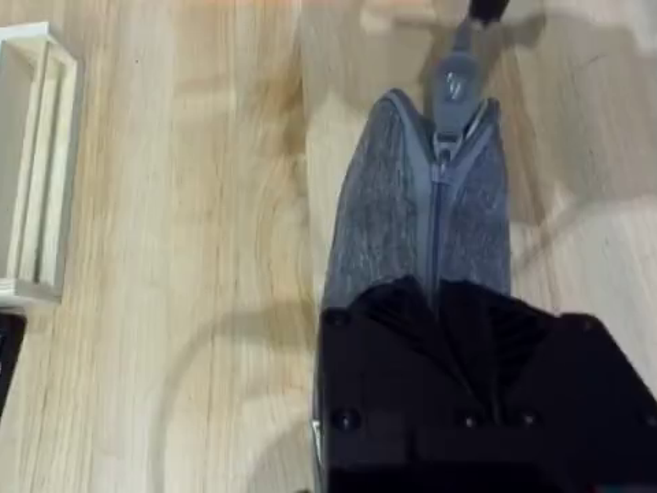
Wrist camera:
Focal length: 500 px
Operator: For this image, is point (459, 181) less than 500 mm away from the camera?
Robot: Yes.
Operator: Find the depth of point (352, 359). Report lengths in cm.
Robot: 12.5 cm.
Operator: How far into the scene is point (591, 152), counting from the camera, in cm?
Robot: 29.7 cm.
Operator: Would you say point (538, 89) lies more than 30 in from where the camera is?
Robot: No.
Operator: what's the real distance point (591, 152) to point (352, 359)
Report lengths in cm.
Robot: 24.1 cm.
